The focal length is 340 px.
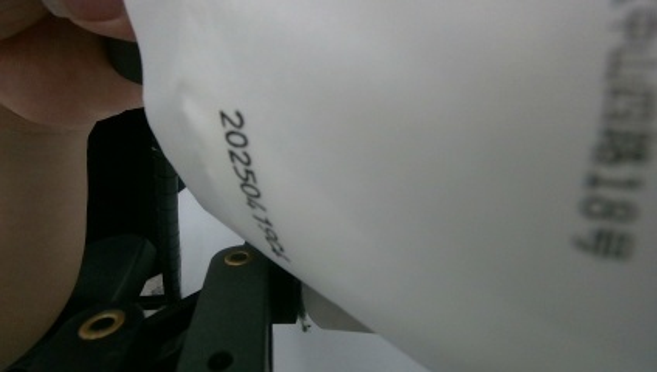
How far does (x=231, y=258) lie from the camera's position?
0.09 meters

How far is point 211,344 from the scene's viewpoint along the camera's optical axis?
64 mm

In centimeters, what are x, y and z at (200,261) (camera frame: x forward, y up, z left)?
(28.5, -6.4, 10.8)

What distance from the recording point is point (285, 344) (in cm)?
18.9

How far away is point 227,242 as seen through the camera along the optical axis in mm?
283

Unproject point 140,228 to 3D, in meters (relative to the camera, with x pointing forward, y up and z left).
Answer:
(0.308, -0.040, 0.172)

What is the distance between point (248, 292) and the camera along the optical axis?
3.15 inches

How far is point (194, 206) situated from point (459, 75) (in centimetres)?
35.1

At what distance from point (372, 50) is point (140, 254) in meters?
0.30

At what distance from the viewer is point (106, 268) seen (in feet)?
0.90

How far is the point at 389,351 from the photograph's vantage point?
0.527 ft

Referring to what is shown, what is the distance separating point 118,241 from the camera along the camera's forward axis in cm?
29.6

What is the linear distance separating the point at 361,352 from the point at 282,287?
0.319 ft

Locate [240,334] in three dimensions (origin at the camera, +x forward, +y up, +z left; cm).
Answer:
(6.7, -3.0, 1.7)

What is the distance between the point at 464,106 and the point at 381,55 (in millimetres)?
12

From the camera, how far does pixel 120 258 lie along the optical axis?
282 millimetres
